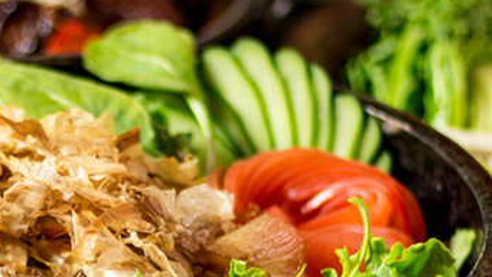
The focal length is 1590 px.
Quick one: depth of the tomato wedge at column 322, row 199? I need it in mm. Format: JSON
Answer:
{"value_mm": 431}
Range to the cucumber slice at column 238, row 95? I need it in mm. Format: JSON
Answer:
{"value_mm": 480}
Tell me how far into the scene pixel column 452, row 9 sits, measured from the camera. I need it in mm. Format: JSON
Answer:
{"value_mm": 545}
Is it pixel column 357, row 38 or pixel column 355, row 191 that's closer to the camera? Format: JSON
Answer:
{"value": "pixel column 355, row 191"}
